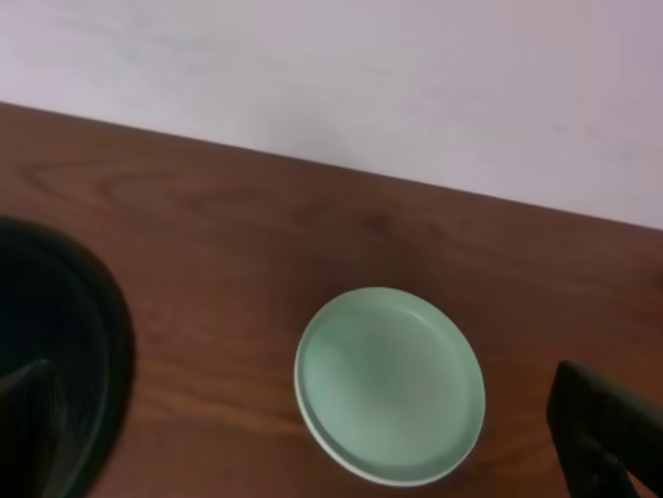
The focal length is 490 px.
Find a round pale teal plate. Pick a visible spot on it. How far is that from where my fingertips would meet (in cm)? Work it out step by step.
Where the fingertips would meet: at (296, 403), depth ≈ 9.5 cm
Round pale teal plate: at (387, 369), depth ≈ 49.5 cm
Ahead = object depth - fingertip depth = 49.5 - 9.5 = 40.0 cm
Right of the fingertips ≈ 9.1 cm
Down from the fingertips ≈ 11.3 cm
Distance = sqrt(ahead^2 + right^2 + down^2) = sqrt(40.0^2 + 9.1^2 + 11.3^2) = 42.5 cm
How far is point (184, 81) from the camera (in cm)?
57.9
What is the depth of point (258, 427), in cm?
45.4
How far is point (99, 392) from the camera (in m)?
0.445
